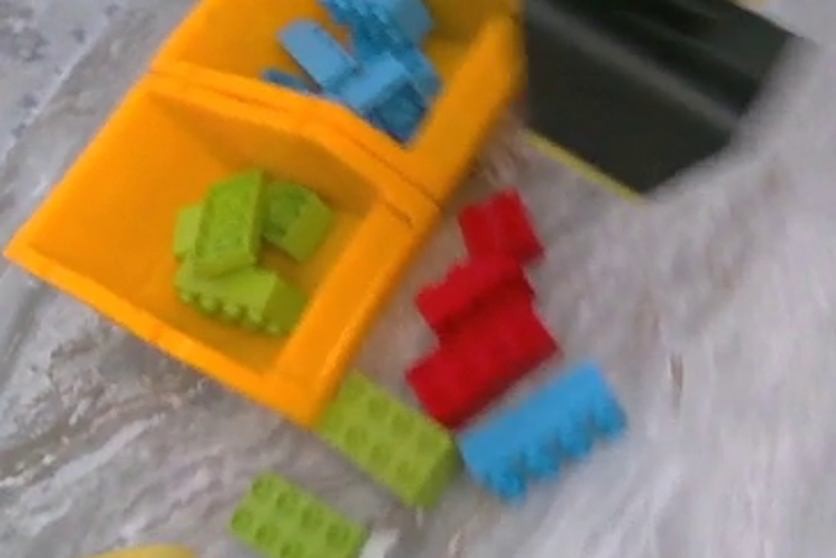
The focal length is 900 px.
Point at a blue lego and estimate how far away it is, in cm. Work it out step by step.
Position in the image: (524, 442)
Opposite edges: (474, 476), (611, 393)
Apparent size = sqrt((611 - 474)^2 + (476 - 393)^2) = 160 px
True size ≈ 6.3 cm
Distance from the camera = focal length * true size / apparent size = 900 * 6.3 / 160 = 35.4 cm
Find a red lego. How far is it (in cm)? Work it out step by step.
Position in the image: (494, 223)
Opposite edges: (470, 248), (531, 221)
Apparent size = sqrt((531 - 470)^2 + (248 - 221)^2) = 67 px
True size ≈ 3.1 cm
Distance from the camera = focal length * true size / apparent size = 900 * 3.1 / 67 = 41.6 cm
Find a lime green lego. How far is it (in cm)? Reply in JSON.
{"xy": [290, 527], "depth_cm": 39.3}
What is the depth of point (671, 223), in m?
0.418
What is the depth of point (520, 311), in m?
0.398
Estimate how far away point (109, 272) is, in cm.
47.4
